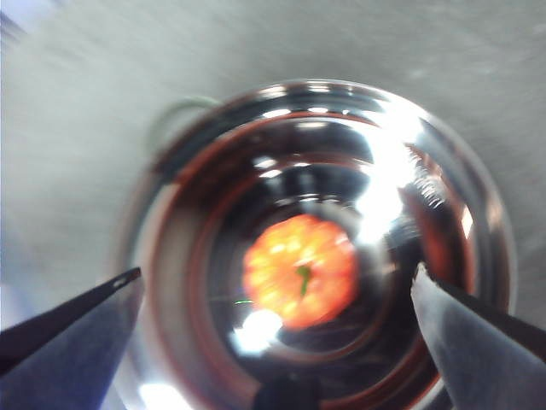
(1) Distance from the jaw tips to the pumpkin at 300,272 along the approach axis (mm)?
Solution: 99 mm from the fingertips.
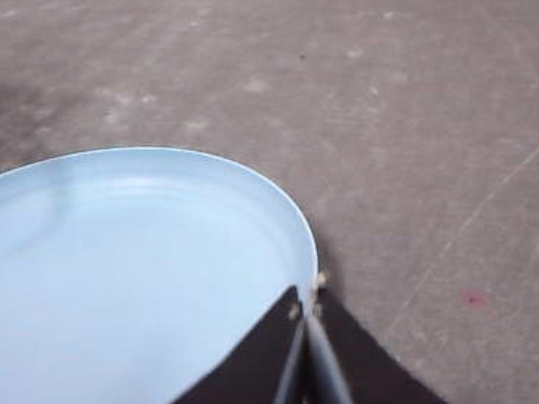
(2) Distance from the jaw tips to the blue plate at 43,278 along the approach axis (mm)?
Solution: 163 mm from the fingertips.
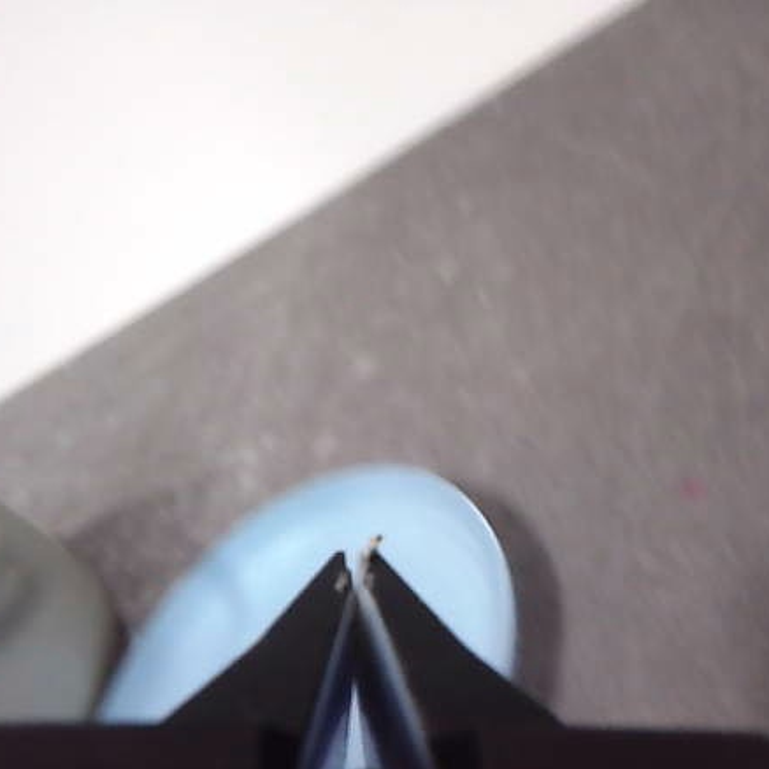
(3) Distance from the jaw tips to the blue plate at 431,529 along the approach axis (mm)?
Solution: 185 mm from the fingertips.
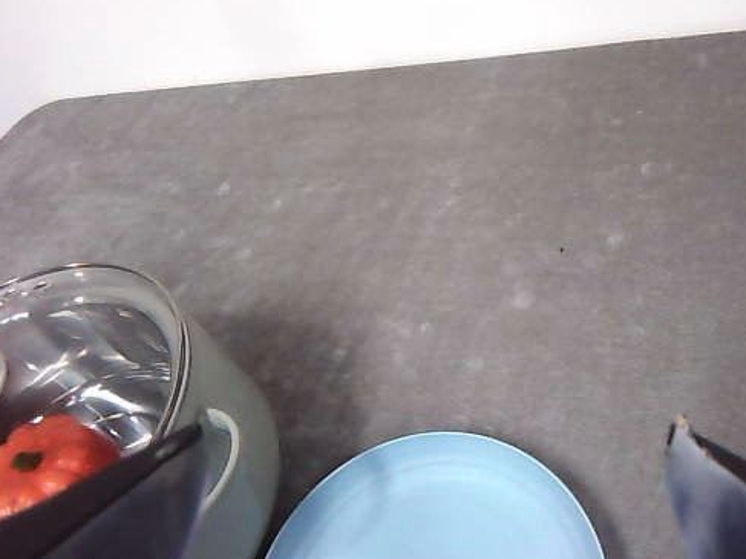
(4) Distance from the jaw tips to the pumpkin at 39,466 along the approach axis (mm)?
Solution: 214 mm from the fingertips.
